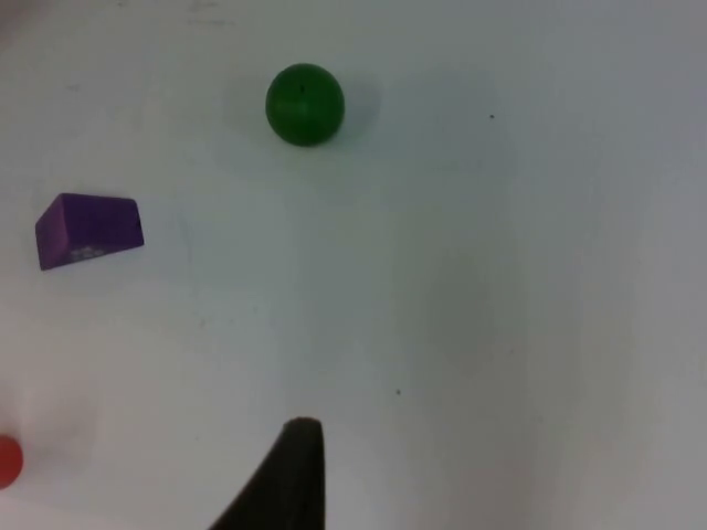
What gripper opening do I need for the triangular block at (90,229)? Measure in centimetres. Close to 3.5 centimetres.
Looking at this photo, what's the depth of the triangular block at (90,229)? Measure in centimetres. I'd say 36.1 centimetres.
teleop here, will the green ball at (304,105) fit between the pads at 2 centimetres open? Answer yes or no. no
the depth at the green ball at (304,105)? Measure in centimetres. 35.9 centimetres from the camera.
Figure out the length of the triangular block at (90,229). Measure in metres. Maybe 0.058 metres.
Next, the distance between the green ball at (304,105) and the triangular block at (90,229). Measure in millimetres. Straight line: 132 millimetres.
